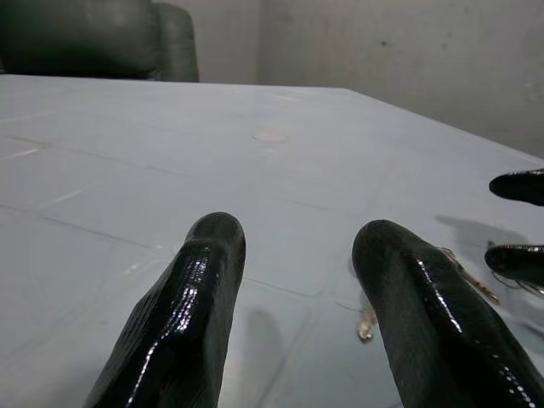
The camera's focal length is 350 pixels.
I need the actual distance from the point at (196, 148) to the point at (3, 360), not the on-screen one. I need it in centimeters.
approx. 29.8 centimeters
I need the actual distance from the point at (16, 240) to the point at (46, 170), not the on-screen one. I need it in centimeters.
approx. 12.2 centimeters
I need the actual distance from the point at (21, 333) to the point at (7, 144), not the on-screen one. I need it in centimeters.
approx. 29.5 centimeters
